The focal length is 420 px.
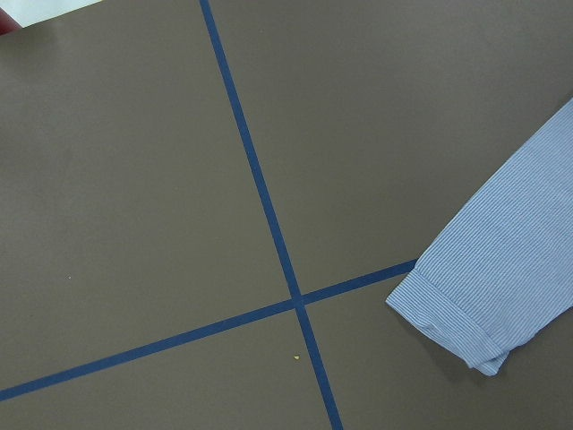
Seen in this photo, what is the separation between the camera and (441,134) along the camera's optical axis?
1.428 ft

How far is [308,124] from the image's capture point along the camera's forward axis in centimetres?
44.9

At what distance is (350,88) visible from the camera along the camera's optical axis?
45.2 centimetres

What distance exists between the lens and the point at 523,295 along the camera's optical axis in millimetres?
395

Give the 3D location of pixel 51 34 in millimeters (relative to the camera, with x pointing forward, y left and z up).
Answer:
(493, 280, 218)

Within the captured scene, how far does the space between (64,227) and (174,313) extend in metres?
0.153

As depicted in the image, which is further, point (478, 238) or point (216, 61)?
point (216, 61)

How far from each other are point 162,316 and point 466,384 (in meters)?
0.302

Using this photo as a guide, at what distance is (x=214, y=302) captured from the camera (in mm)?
422

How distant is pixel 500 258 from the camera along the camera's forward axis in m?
0.408

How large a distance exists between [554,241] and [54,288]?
51.0 cm

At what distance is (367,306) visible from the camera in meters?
0.410

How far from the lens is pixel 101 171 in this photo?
0.456 metres

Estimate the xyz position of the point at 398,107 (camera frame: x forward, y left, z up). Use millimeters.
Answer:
(444, -119, 117)

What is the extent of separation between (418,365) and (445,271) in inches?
3.68

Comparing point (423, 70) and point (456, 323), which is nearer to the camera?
point (456, 323)

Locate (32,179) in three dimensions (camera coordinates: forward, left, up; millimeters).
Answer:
(460, 282, 42)

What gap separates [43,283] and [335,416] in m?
0.327

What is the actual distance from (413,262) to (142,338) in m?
0.282

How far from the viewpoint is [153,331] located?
0.420m

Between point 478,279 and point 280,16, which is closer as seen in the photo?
point 478,279
